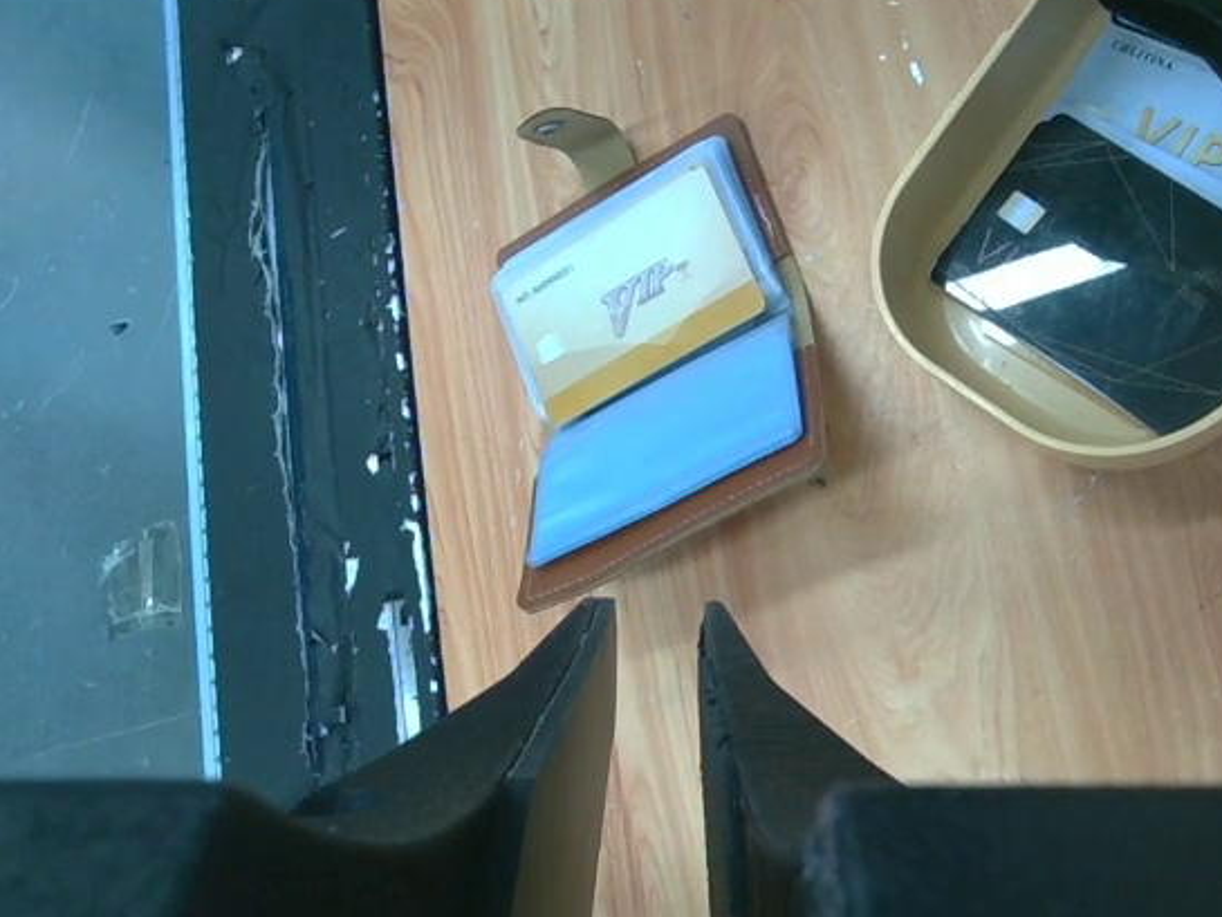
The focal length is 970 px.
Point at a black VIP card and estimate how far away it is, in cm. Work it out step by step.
Pixel: (1097, 258)
Endpoints: (1067, 368), (1185, 188)
Span in the image = sqrt((1185 - 1067)^2 + (368 - 188)^2) = 215 px
Physical span ≈ 5.5 cm
Distance from the camera = focal length * physical span / span in the image = 970 * 5.5 / 215 = 24.8 cm
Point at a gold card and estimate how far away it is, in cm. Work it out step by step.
Pixel: (646, 290)
Endpoints: (521, 355), (736, 234)
Span in the image = sqrt((736 - 521)^2 + (355 - 234)^2) = 247 px
Physical span ≈ 8.5 cm
Distance from the camera = focal length * physical span / span in the image = 970 * 8.5 / 247 = 33.4 cm
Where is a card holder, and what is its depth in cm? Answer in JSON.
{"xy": [747, 454], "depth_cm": 26.0}
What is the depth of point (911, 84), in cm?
30.2
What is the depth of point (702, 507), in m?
0.262
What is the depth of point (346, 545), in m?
0.387
